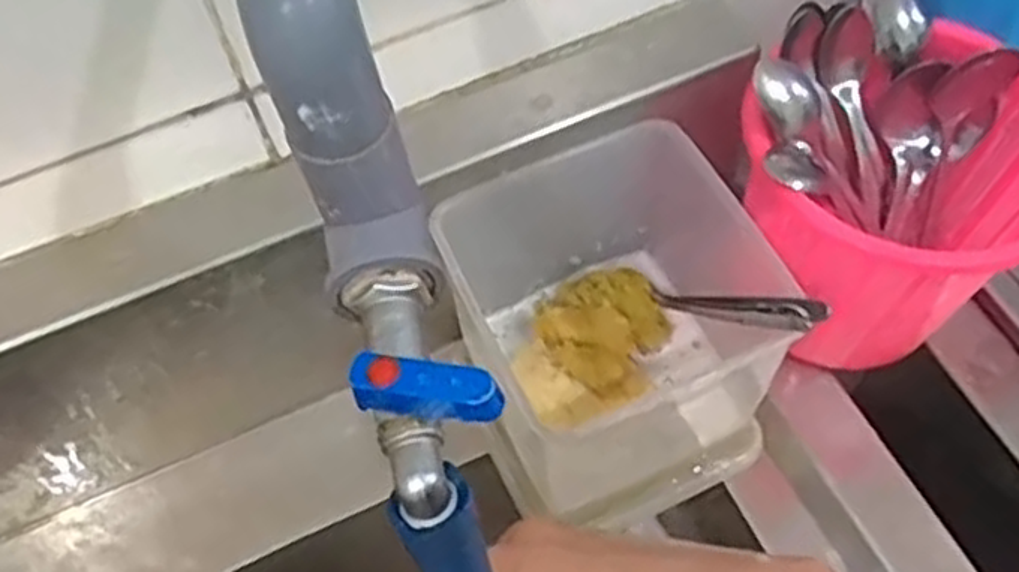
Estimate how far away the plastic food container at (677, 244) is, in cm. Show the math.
Opposite edges: (562, 151), (693, 496)
Actual span ~ 19.1 cm
Span in the image = sqrt((693 - 562)**2 + (496 - 151)**2) = 369 px
Focal length ~ 960 px
Depth = focal length * actual span / span in the image = 960 * 19.1 / 369 = 49.7 cm
